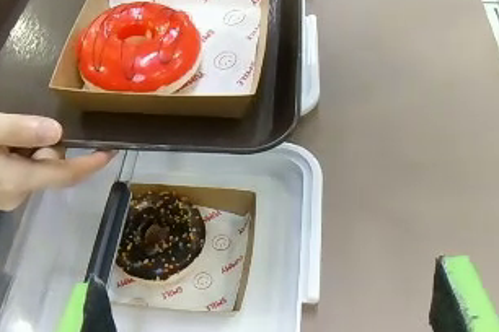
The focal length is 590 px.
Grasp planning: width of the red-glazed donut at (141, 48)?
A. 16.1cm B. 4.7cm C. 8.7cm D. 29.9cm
C

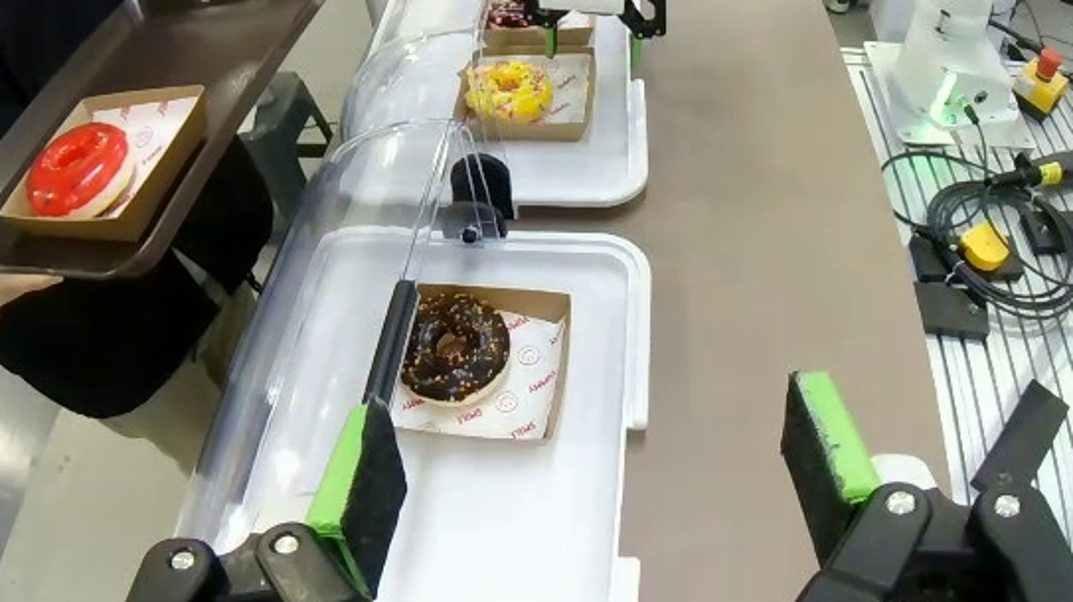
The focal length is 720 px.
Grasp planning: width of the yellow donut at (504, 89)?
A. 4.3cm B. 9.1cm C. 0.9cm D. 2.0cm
B

